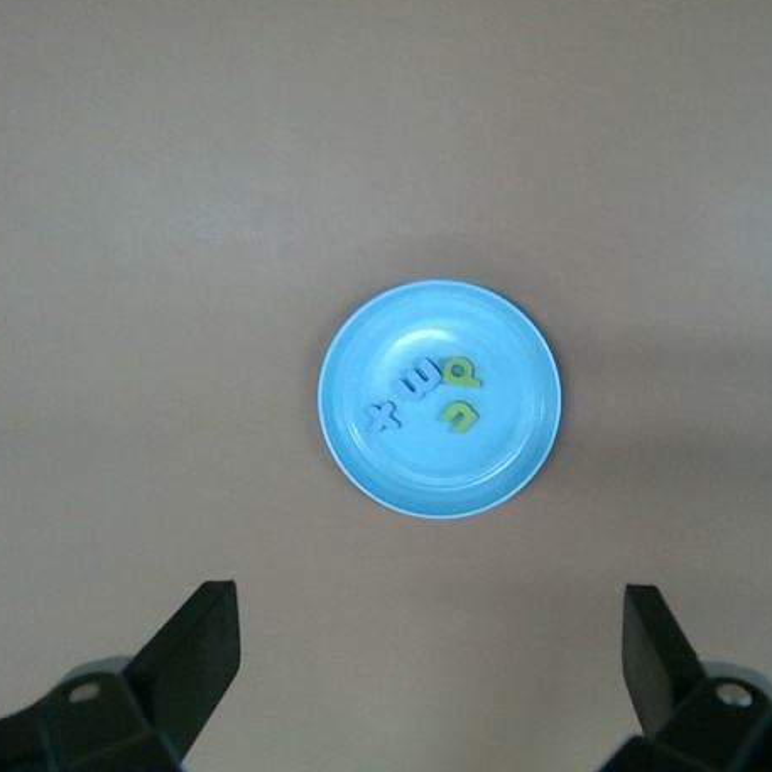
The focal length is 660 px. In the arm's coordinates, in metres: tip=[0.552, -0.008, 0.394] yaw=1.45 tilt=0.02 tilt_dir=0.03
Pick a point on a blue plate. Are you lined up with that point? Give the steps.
Blue plate: at (438, 379)
Going straight down, the gripper lands at: (458, 397)
Error right in the picture ≈ -0.017 m
Error up in the picture ≈ 0.015 m
Picture right, in the arm's axes = (cos(yaw), sin(yaw)) = (cos(1.45), sin(1.45)) = (0.121, 0.993)
Picture up, in the arm's axes = (-sin(yaw), cos(yaw)) = (-0.993, 0.121)
Move = error right * picture right + error up * picture up = -0.017 * (0.121, 0.993) + 0.015 * (-0.993, 0.121) = (-0.017, -0.015) m
New position = tip + move = (0.552, -0.008) + (-0.017, -0.015) = (0.535, -0.023) m
Length of the move = sqrt((-0.017)^2 + (-0.015)^2) = 0.023 m
Lined up (within 0.02 m)? 0.023 >= 0.02, so no
